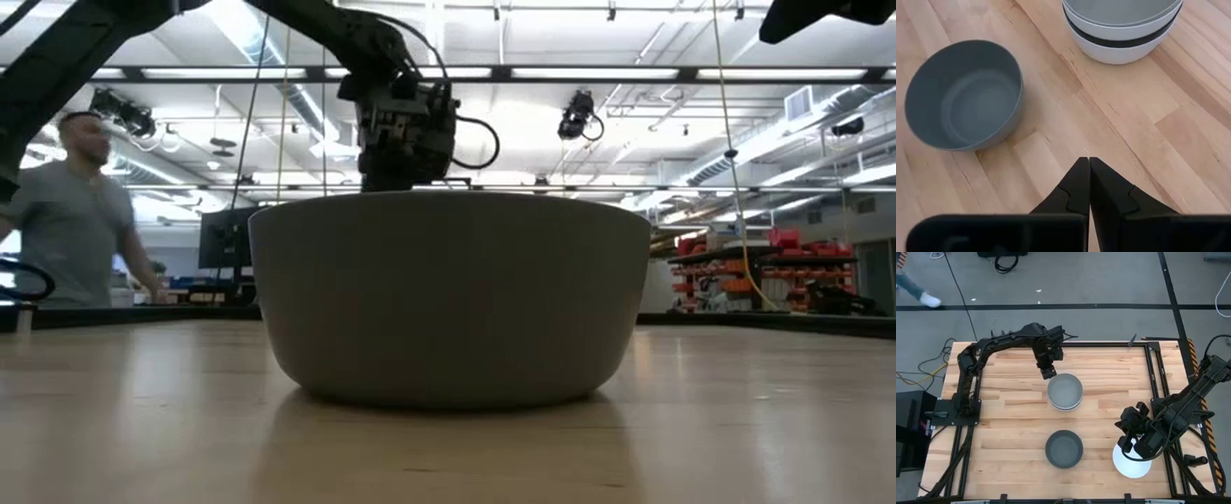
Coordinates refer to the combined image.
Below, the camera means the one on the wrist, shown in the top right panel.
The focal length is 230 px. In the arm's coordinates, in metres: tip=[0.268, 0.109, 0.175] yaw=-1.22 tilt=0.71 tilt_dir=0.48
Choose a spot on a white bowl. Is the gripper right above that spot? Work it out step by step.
White bowl: pixel (1117, 53)
Where the gripper would land: (1095, 191)
Error right in the image ≈ 0.036 m
Error up in the image ≈ 0.175 m
Image right, in the arm's axes = (cos(yaw), sin(yaw)) = (cos(-1.22), sin(-1.22)) = (0.344, -0.939)
Image up, in the arm's axes = (-sin(yaw), cos(yaw)) = (0.939, 0.344)
Move = error right * image right + error up * image up = 0.036 * (0.344, -0.939) + 0.175 * (0.939, 0.344) = (0.177, 0.026) m
New position = tip + move = (0.268, 0.109) + (0.177, 0.026) = (0.445, 0.135) m
Length of the move = sqrt(0.177^2 + 0.026^2) = 0.179 m
Lined up (within 0.02 m)? 0.179 >= 0.02, so no
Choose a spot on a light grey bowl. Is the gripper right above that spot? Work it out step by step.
Light grey bowl: pixel (1123, 9)
Where the gripper would land: (1095, 191)
Error right in the image ≈ 0.055 m
Error up in the image ≈ 0.282 m
Image right, in the arm's axes = (cos(yaw), sin(yaw)) = (cos(-1.22), sin(-1.22)) = (0.344, -0.939)
Image up, in the arm's axes = (-sin(yaw), cos(yaw)) = (0.939, 0.344)
Move = error right * image right + error up * image up = 0.055 * (0.344, -0.939) + 0.282 * (0.939, 0.344) = (0.284, 0.045) m
New position = tip + move = (0.268, 0.109) + (0.284, 0.045) = (0.552, 0.154) m
Length of the move = sqrt(0.284^2 + 0.045^2) = 0.288 m
Lined up (within 0.02 m)? 0.288 >= 0.02, so no
